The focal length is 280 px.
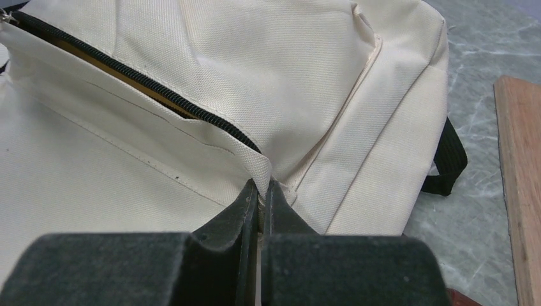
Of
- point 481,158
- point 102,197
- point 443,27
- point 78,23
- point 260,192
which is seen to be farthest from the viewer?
point 481,158

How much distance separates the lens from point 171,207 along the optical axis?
0.176 metres

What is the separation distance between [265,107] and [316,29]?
0.071 m

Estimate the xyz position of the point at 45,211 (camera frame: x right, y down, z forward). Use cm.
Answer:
(-14.2, 3.7, 16.9)

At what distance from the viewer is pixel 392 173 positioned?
0.629 feet

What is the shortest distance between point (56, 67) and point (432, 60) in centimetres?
25.4

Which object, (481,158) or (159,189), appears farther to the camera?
(481,158)

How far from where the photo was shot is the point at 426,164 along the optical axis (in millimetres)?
199

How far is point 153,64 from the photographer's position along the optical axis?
0.138 metres

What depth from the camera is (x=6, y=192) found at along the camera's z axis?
170 mm

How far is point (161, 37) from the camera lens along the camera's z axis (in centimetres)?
14.1

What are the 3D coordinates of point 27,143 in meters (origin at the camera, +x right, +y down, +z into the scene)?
(-0.166, -0.005, 0.183)

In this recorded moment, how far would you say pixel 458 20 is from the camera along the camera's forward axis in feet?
1.240

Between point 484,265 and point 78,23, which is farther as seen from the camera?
point 484,265

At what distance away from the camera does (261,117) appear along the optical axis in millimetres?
143

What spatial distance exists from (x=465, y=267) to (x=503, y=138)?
5.64 inches

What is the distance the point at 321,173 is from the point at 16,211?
0.189m

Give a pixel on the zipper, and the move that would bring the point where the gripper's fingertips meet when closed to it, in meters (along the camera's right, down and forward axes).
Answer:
(127, 73), offset (-0.068, -0.057, -0.013)
